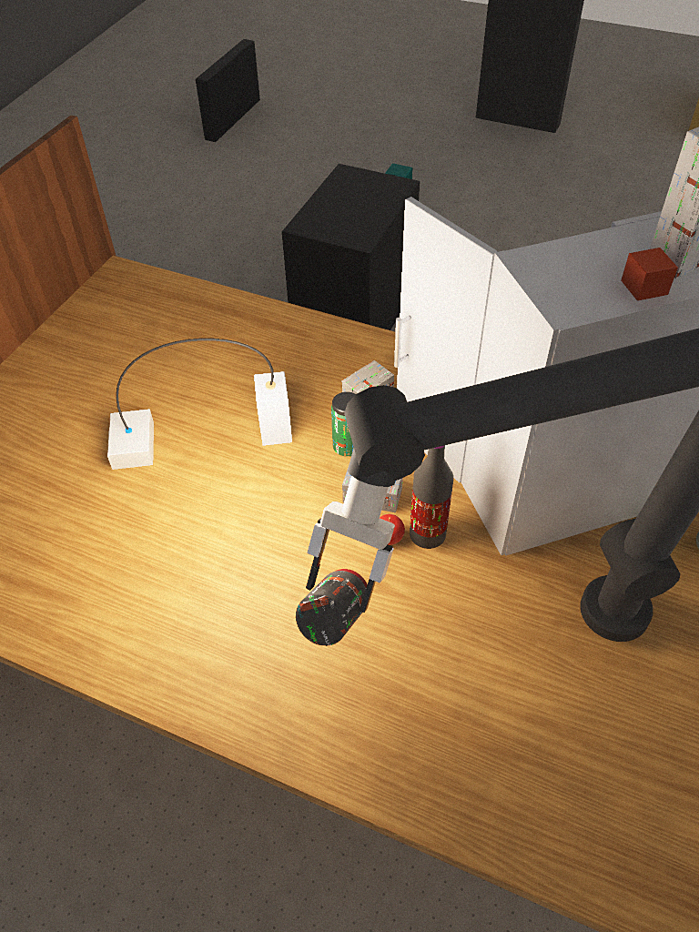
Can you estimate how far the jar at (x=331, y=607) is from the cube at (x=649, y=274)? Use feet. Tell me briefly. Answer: It's about 2.3 feet.
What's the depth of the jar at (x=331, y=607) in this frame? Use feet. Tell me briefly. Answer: That's 4.1 feet.
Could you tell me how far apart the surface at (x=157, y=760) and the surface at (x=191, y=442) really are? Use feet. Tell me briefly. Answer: Approximately 2.9 feet.
